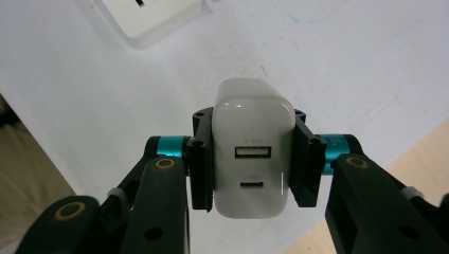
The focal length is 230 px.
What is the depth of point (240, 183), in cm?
9.6
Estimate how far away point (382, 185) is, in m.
0.062
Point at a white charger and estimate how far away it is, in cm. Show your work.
Pixel: (253, 115)
Endpoints: (214, 147), (290, 149)
Apparent size = sqrt((290 - 214)^2 + (149 - 147)^2) = 76 px
Real size: about 3.1 cm
Depth = focal length * real size / apparent size = 230 * 3.1 / 76 = 9.4 cm
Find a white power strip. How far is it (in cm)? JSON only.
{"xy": [147, 18], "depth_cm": 21.8}
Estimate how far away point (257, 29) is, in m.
0.262
